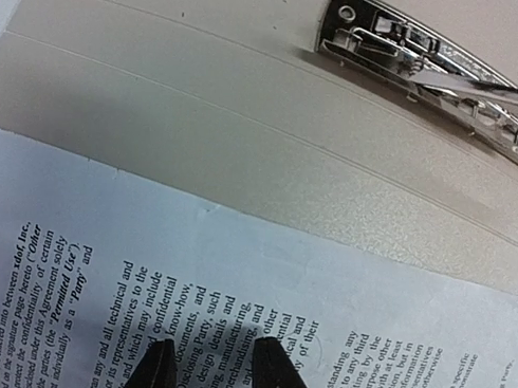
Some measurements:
Sideways direction to move the gripper away from the clip at (429, 72)?
A) left B) right
Answer: A) left
So if the clip at (429, 72) were to go to where the folder at (202, 104) is, what's that move in the camera's left/right, up/down and forward/back?
A) 7.2 cm to the right / 1.2 cm down / 0.5 cm forward B) 7.2 cm to the left / 1.2 cm down / 0.5 cm forward
Answer: B) 7.2 cm to the left / 1.2 cm down / 0.5 cm forward
